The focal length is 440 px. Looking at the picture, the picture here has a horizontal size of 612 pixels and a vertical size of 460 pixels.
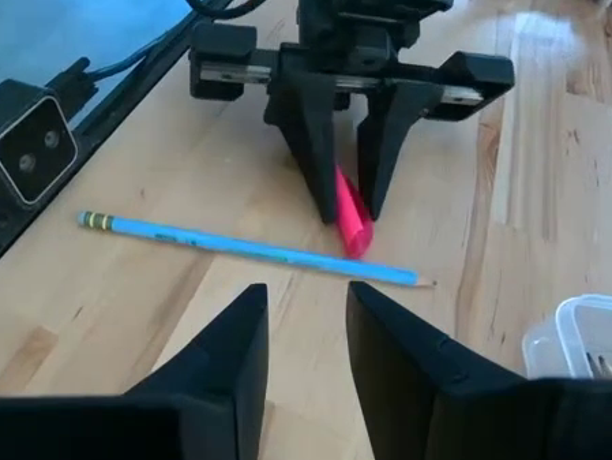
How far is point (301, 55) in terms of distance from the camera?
9.81 inches

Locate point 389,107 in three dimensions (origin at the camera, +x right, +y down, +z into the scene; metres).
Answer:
(0.046, -0.069, 0.253)

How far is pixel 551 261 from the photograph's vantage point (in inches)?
10.26

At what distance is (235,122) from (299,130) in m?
0.06

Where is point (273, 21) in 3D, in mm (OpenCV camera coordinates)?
(-27, -168, 353)

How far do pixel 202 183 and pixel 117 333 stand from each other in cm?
9.6

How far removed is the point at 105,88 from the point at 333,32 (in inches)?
5.79

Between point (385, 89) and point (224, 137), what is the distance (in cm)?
9.9

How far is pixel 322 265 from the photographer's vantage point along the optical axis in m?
0.23

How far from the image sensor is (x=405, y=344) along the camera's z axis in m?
0.07

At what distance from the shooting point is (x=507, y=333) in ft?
0.75

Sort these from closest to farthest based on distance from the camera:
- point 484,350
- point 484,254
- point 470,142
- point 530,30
1. point 484,350
2. point 484,254
3. point 470,142
4. point 530,30

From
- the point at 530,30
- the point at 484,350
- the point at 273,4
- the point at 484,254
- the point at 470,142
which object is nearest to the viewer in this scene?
the point at 484,350

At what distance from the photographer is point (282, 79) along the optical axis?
243 mm

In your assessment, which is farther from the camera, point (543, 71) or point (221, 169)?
point (543, 71)

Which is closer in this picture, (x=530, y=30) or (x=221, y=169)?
(x=221, y=169)

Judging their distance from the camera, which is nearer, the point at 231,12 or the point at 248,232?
the point at 248,232

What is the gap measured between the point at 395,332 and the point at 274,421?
12.9 centimetres

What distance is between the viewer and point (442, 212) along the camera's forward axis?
0.880 ft

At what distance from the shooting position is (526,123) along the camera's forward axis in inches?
12.94

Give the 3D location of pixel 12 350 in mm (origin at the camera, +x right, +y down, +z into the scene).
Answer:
(-129, 53, 181)

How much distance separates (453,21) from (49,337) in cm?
39.3

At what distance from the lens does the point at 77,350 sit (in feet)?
0.61
